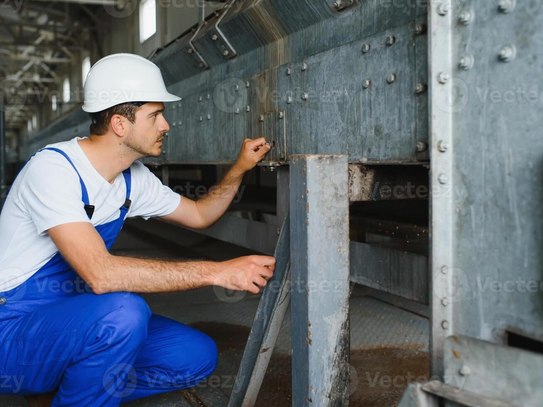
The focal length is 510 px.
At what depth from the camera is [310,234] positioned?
149 cm

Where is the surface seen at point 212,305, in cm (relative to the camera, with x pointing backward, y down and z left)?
(-353, 71, 41)

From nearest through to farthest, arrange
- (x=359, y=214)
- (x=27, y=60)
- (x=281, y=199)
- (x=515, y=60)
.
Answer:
(x=515, y=60), (x=281, y=199), (x=359, y=214), (x=27, y=60)

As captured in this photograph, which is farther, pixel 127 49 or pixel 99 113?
pixel 127 49

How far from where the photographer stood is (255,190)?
5579mm

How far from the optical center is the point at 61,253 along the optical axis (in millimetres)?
1667

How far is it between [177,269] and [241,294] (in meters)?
2.13

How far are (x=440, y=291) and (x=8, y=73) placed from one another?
68.2 ft

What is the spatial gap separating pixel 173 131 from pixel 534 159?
2.55 meters

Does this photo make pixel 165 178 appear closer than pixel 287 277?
No

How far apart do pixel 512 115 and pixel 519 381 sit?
0.56 metres

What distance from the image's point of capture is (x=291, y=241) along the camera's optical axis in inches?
62.9

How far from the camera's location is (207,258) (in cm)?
507

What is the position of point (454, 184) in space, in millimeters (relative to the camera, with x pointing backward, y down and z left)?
(-1240, -45, -439)

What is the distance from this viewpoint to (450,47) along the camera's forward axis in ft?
4.01

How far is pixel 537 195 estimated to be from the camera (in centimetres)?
105

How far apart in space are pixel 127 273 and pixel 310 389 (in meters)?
0.69

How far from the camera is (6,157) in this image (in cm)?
1724

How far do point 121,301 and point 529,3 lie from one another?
56.0 inches

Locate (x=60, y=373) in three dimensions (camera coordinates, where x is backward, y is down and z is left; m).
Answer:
(-1.71, 0.58, 0.71)

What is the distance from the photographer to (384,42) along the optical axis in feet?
4.80

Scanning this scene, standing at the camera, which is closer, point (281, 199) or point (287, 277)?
point (287, 277)

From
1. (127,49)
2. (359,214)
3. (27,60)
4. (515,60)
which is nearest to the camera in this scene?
(515,60)
